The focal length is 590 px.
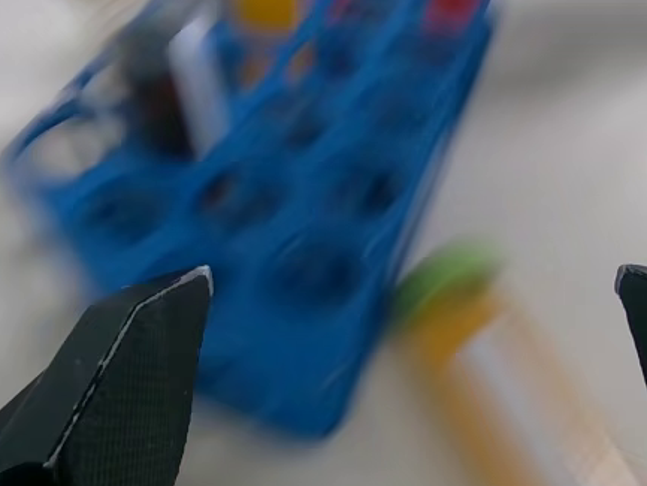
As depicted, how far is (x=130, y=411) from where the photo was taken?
0.072 meters

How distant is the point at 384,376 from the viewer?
7.61 inches

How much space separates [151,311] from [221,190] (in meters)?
0.112

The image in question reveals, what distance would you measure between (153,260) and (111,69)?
55mm

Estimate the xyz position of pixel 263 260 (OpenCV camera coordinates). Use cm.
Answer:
(-1.7, 0.5, 17.1)

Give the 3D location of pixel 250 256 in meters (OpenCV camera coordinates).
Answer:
(-0.021, 0.004, 0.172)

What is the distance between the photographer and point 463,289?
18.4cm

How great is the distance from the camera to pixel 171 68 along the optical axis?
16.4 cm

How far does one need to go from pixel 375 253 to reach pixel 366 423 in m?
0.055

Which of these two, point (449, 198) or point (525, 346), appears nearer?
point (525, 346)

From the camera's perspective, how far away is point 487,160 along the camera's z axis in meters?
0.245

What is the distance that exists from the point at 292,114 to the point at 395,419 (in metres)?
0.108

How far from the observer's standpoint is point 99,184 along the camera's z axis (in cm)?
18.7

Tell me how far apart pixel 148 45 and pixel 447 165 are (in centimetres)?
13.1

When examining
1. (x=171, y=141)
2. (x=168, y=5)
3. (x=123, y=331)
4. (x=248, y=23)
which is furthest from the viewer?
(x=248, y=23)

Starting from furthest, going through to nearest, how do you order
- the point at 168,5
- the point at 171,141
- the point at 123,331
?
the point at 171,141 → the point at 168,5 → the point at 123,331

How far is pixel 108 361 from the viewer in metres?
0.067

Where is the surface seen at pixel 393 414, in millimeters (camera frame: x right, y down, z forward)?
(22, 54, 186)

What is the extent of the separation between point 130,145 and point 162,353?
0.127 meters

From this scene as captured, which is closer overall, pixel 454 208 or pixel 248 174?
pixel 248 174

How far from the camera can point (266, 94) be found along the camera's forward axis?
20.9 centimetres

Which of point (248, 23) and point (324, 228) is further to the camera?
point (248, 23)

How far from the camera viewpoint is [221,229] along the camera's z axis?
18.0cm
